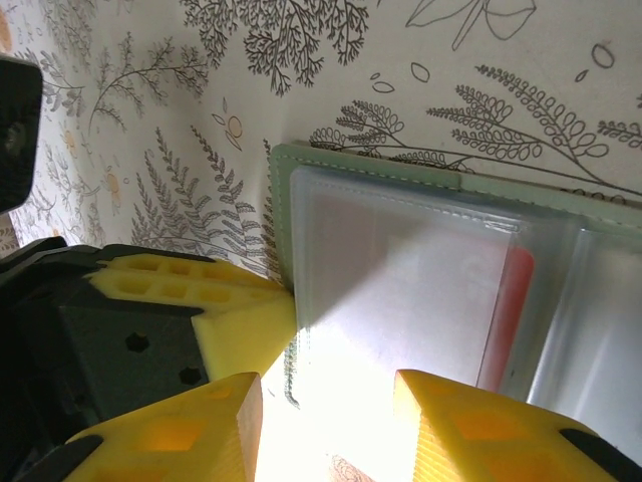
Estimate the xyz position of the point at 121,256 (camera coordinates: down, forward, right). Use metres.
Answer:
(0.006, 0.136, -0.071)

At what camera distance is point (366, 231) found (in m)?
0.097

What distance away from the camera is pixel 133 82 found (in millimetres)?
175

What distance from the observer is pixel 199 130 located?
152mm

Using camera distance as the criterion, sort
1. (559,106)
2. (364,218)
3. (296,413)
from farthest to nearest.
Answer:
(296,413)
(364,218)
(559,106)

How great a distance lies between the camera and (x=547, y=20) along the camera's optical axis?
2.77 inches

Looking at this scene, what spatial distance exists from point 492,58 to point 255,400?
0.287 feet

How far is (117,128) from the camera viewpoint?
199 millimetres

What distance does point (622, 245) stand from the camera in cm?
7.1

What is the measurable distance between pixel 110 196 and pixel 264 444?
0.166 m

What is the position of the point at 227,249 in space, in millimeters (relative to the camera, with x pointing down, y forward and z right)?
(4, 165, -41)

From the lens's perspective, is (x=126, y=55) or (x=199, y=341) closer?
(x=199, y=341)

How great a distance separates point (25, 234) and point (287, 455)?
417 millimetres

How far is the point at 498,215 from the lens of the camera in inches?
3.01

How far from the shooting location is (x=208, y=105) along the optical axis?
14.4cm

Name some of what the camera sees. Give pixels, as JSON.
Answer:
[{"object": "clear sleeves", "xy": [401, 270]}]

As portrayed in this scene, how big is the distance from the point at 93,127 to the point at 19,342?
15.5cm

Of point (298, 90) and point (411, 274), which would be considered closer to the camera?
point (411, 274)
